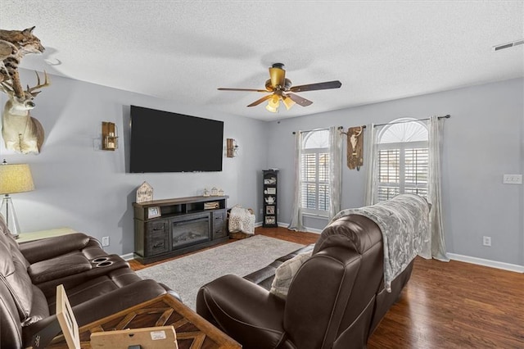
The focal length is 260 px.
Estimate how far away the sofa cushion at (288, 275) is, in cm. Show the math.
Edge pixels: (311, 250), (282, 298)
Real size ≈ 33.2 cm
Size in pixels = √((311 - 282)² + (298 - 250)²) = 56 px
Depth = focal length × real size / size in pixels = 260 × 33.2 / 56 = 154.1 cm
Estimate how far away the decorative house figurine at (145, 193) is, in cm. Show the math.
Edge pixels: (144, 181), (144, 202)
Real size ≈ 33.1 cm
Size in pixels = 202 - 181 = 21 px
Depth = focal length × real size / size in pixels = 260 × 33.1 / 21 = 409.8 cm
